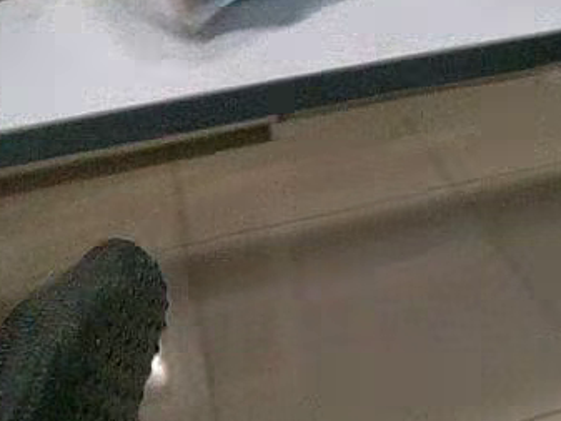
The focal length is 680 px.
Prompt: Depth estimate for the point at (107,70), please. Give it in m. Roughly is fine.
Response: Approximately 0.30 metres.

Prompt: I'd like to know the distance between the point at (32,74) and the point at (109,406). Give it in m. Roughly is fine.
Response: approx 0.25 metres

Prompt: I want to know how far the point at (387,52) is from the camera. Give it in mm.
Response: That's 291 millimetres.

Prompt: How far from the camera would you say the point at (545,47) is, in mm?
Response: 296 millimetres.

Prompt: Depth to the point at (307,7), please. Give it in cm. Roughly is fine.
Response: Maybe 34 centimetres.

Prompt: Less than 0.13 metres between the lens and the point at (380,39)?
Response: no

